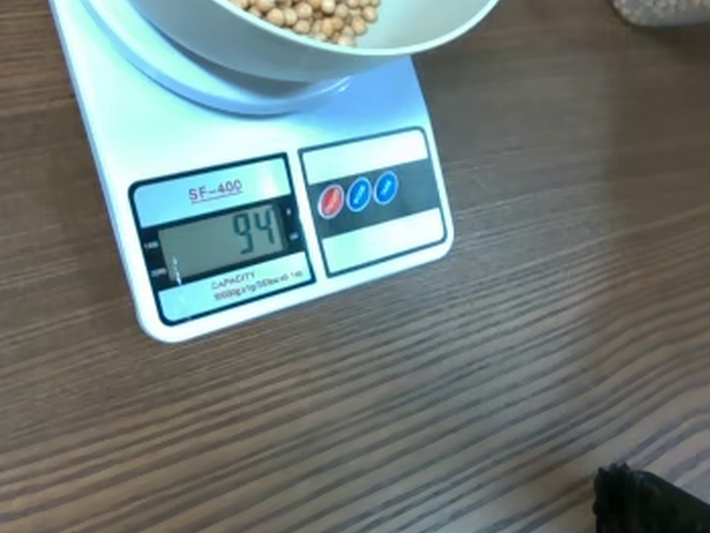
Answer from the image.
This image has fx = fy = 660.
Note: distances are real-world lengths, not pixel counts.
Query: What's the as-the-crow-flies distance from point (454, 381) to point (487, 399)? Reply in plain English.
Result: Between point (454, 381) and point (487, 399), the distance is 0.02 m.
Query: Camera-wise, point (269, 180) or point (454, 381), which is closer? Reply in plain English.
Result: Looking at point (269, 180) and point (454, 381), what sits nearer the lens is point (269, 180).
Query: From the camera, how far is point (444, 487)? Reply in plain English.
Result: From the look of it, point (444, 487) is 0.31 m from the camera.
